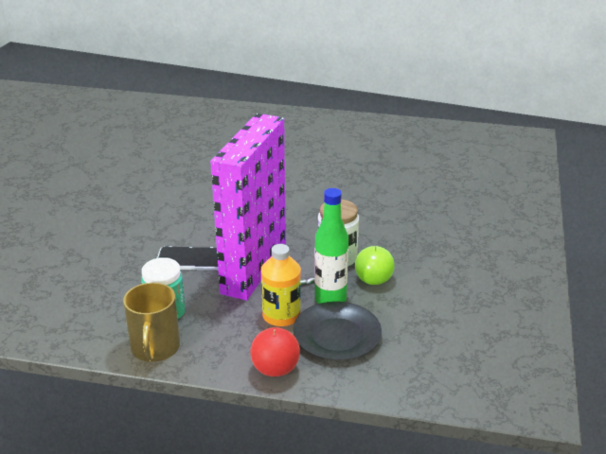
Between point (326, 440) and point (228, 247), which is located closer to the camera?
point (228, 247)

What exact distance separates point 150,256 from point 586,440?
125.4cm

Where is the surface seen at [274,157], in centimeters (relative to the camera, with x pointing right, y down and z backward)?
(-5.3, -12.9, -156.9)

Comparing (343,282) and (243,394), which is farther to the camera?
(343,282)

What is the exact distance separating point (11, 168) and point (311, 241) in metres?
0.766

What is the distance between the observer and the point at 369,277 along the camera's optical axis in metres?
1.592

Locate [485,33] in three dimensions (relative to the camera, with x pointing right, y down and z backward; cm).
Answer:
(78.4, -83.2, -364.7)

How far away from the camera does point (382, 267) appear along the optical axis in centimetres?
158.5

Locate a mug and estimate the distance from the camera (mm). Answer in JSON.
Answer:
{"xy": [154, 327], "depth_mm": 1408}

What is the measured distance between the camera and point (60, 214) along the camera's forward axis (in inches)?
72.29

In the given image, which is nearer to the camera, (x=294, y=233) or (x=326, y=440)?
(x=294, y=233)

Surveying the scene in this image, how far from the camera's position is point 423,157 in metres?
2.045

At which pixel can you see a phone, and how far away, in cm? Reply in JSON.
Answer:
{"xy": [191, 257], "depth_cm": 168.8}

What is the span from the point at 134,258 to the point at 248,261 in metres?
0.279

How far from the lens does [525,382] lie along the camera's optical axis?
4.613ft

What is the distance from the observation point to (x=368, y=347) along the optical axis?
57.36 inches

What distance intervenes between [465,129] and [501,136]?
0.307 feet

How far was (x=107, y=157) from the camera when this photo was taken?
204.6 cm

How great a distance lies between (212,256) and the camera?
169.0 centimetres
